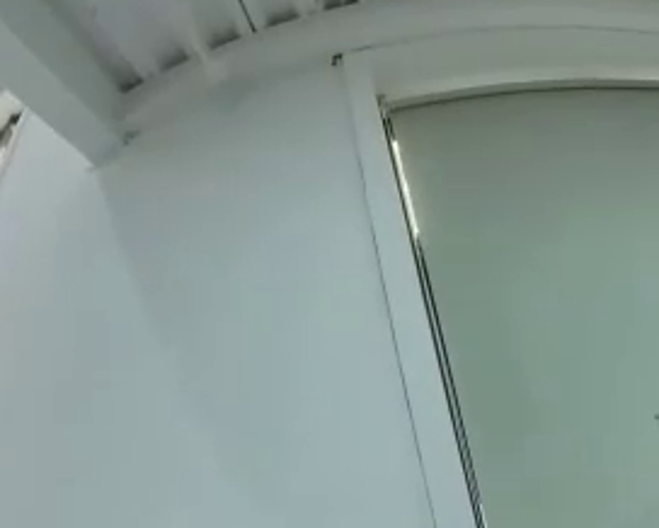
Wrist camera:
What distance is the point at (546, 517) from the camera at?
720 millimeters.
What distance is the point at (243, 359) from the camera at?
1027 millimeters.
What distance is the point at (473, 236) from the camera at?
1184 millimeters.
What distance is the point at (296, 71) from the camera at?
1565 millimeters.
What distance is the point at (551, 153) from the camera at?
1234 millimeters.
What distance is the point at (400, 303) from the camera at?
945 millimeters.
